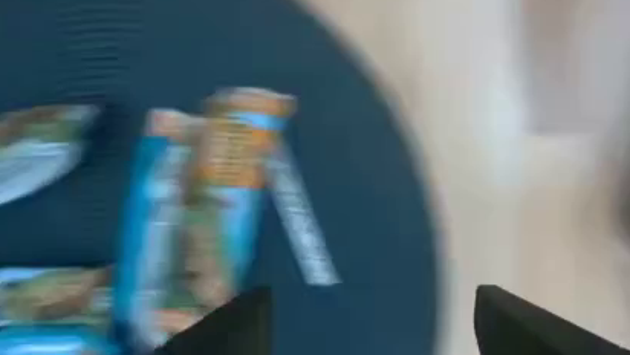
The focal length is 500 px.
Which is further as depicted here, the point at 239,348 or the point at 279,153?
the point at 279,153

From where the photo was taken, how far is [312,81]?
0.849 ft

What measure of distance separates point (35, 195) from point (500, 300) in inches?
11.23

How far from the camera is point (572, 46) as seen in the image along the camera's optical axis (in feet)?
0.767

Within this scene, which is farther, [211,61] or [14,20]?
[14,20]

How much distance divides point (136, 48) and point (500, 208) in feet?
0.690

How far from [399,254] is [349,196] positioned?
40mm

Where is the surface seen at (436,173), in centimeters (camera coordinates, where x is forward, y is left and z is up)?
(24.9, -6.1, 0.2)

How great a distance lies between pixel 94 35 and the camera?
0.285 meters

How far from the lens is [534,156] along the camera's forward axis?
0.239 meters

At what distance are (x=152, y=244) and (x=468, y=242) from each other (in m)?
0.162

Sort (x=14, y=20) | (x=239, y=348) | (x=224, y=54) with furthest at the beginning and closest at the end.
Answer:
1. (x=14, y=20)
2. (x=224, y=54)
3. (x=239, y=348)

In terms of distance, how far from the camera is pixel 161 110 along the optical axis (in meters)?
0.274

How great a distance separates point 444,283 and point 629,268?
88mm

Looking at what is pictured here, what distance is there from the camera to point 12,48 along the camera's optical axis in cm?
29.6

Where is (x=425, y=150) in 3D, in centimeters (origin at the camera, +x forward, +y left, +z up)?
(25.0, -5.6, 1.3)

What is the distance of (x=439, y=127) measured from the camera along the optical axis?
0.814ft

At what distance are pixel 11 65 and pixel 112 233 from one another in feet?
0.373

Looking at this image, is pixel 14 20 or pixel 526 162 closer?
pixel 526 162

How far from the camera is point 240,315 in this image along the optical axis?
0.281 feet

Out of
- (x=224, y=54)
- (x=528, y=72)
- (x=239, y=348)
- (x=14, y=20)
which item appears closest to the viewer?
(x=239, y=348)

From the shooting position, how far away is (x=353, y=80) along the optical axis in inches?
10.01

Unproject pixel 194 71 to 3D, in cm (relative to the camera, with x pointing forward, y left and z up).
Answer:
(27.3, 6.4, 5.6)
